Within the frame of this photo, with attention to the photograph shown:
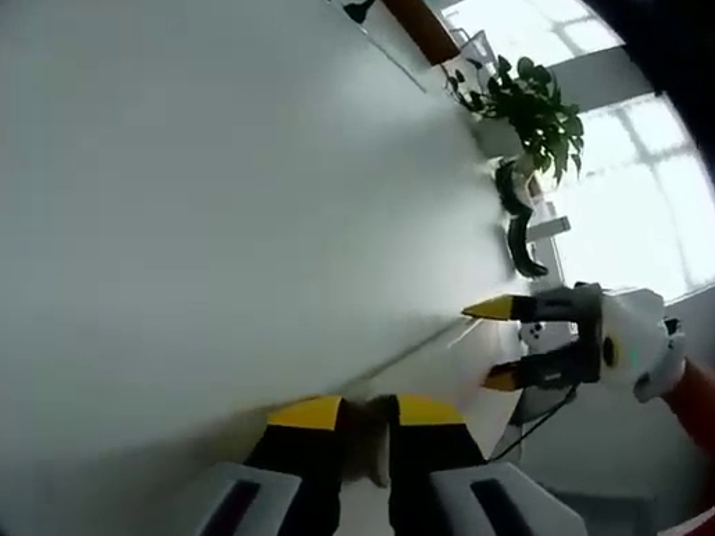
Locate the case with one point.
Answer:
[367,451]

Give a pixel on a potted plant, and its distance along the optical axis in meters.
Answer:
[533, 107], 0.673 meters

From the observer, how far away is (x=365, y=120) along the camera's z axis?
24.5 centimetres

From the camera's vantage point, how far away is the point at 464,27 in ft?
9.12

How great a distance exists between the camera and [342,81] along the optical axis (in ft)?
0.76

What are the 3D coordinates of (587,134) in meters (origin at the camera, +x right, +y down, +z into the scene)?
(2.084, -1.226, 1.854)

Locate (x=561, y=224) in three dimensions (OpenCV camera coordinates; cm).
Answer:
(81.2, -17.3, 95.9)

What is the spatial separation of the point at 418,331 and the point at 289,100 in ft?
0.63

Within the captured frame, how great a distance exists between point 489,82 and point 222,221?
2.685 feet

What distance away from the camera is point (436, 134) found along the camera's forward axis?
0.42m

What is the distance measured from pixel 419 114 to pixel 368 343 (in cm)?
35.5

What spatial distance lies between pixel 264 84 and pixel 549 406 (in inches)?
67.52

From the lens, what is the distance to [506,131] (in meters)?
0.73

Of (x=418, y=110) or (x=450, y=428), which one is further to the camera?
(x=418, y=110)

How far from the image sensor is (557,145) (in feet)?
2.26

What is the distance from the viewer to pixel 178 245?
0.330ft

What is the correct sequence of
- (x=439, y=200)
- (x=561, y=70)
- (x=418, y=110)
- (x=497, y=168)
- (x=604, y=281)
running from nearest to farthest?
(x=439, y=200), (x=418, y=110), (x=497, y=168), (x=604, y=281), (x=561, y=70)

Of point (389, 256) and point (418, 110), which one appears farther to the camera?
point (418, 110)

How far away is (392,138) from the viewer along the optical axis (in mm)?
279
